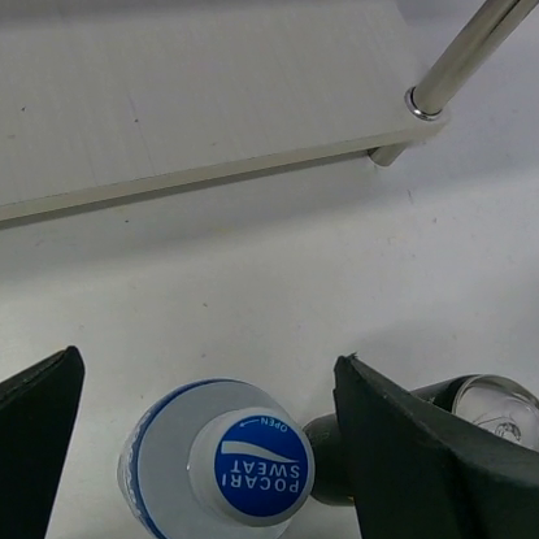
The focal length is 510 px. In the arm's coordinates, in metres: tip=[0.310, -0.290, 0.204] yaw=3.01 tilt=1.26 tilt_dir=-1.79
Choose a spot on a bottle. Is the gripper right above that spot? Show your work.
Bottle: pixel (216, 463)
Going straight down, the gripper lands at: (189, 383)
Offset right in the image ≈ 0.000 m
Offset up in the image ≈ -0.029 m
Image right, in the arm's axes = (cos(yaw), sin(yaw)) = (cos(3.01), sin(3.01)) = (-0.991, 0.131)
Image up, in the arm's axes = (-sin(yaw), cos(yaw)) = (-0.131, -0.991)
Move = offset right × image right + offset up × image up = 0.000 × (-0.991, 0.131) + (-0.029) × (-0.131, -0.991) = (0.004, 0.029) m
Goal = tip + move = (0.310, -0.290) + (0.004, 0.029) = (0.314, -0.261) m
Distance to move = √(0.004² + 0.029²) = 0.029 m
Lined up (within 0.02 m)? 0.029 ≥ 0.02, so no
